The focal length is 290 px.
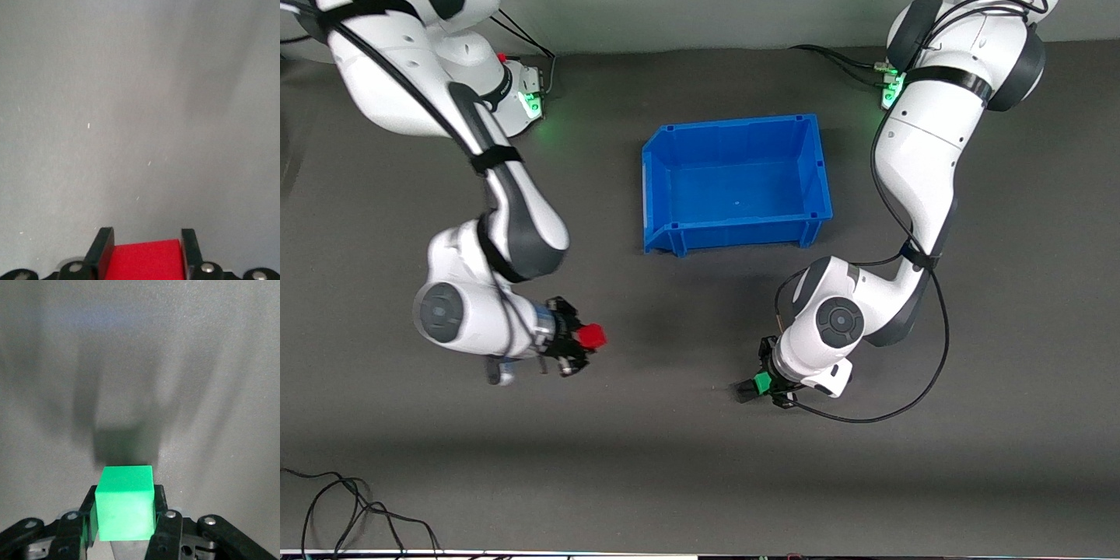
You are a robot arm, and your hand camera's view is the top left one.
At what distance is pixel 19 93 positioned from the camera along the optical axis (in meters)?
0.270

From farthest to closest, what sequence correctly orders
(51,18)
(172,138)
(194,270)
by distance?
(172,138) → (51,18) → (194,270)

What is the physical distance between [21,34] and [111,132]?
0.368ft

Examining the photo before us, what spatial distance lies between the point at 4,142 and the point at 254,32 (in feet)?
0.819

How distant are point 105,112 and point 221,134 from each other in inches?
4.43

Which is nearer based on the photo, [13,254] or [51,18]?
[51,18]

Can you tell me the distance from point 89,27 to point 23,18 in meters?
0.054

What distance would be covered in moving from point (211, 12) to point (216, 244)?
24.4cm

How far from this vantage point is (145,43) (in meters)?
0.254

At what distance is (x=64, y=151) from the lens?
28.9 centimetres

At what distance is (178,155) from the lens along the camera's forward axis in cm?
29.1

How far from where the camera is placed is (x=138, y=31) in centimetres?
25.1

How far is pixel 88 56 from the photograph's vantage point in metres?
0.258

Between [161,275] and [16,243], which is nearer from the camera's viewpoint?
[161,275]

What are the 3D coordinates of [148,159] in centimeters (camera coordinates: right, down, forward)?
(0.9, 2.0, 29.2)

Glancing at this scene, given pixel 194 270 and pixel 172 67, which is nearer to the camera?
pixel 194 270

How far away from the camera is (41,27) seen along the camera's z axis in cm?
25.0

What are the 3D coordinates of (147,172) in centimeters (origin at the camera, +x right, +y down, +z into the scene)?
(0.7, 3.3, 29.7)

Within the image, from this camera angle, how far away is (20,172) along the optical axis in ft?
0.973

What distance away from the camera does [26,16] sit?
247 mm

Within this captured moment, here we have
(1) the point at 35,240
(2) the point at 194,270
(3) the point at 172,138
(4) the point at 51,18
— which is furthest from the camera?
(1) the point at 35,240

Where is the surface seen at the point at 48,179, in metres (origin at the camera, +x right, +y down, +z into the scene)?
(-0.091, 0.040, 0.299)

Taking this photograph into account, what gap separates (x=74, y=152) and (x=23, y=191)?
0.226 feet
